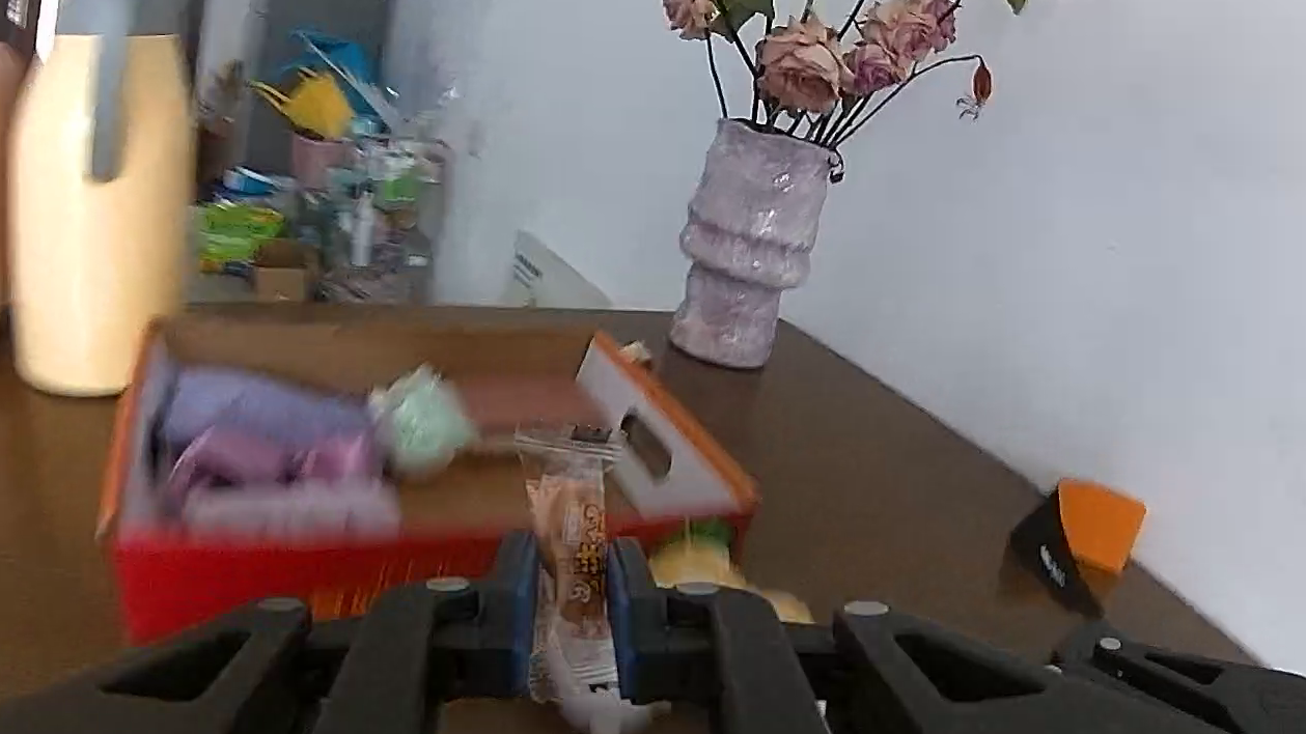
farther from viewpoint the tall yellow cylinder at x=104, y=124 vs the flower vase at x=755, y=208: The flower vase.
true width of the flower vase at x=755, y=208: 13.0 centimeters.
